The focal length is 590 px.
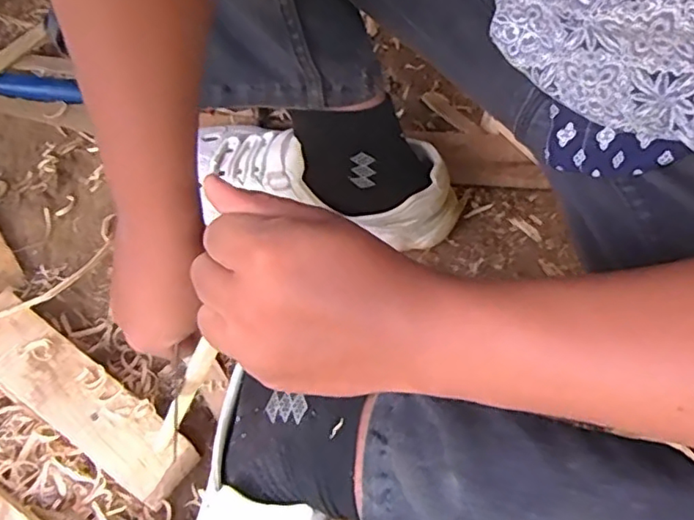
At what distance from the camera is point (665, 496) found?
241mm

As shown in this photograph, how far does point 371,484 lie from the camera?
0.32 metres

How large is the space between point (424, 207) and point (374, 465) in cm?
25.9

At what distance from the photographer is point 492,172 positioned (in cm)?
60.4

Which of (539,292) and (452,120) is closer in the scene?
(539,292)

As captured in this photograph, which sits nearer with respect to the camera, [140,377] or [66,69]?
[140,377]

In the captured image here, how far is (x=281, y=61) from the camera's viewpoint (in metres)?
0.43

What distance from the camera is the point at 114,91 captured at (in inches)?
10.92

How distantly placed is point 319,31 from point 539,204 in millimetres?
292

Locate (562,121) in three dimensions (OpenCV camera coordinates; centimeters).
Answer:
(12.3, -7.9, 33.4)

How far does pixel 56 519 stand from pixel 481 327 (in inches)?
15.15

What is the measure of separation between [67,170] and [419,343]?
49.4 cm

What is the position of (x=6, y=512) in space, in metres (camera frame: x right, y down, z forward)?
(-0.242, 0.179, 0.425)

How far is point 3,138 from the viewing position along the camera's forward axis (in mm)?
624

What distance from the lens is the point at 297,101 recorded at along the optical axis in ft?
1.49

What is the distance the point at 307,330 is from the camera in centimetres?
27.2

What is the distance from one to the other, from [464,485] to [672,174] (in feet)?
0.61

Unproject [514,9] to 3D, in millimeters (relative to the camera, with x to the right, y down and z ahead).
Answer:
(79, -118, 275)

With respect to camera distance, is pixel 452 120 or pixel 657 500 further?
pixel 452 120

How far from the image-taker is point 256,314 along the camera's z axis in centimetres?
26.4

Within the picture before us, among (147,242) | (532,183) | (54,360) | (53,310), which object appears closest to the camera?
(147,242)

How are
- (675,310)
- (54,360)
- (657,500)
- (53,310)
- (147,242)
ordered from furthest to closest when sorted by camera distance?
(53,310)
(54,360)
(147,242)
(657,500)
(675,310)

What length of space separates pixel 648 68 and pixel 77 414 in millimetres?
446
